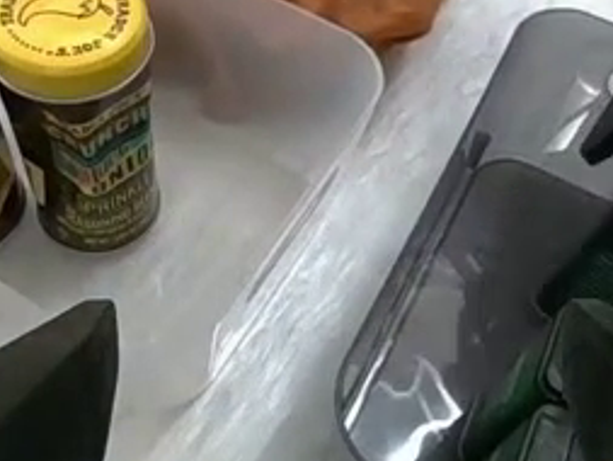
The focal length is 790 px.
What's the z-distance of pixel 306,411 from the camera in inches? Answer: 11.5
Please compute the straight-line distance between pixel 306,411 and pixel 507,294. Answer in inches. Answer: 3.8
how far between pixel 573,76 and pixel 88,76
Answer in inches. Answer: 10.2
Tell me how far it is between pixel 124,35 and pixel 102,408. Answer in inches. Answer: 6.0
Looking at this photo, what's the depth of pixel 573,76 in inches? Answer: 15.3
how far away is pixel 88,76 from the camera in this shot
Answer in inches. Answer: 8.7
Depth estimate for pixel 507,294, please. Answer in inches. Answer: 12.8
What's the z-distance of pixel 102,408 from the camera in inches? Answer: 3.8
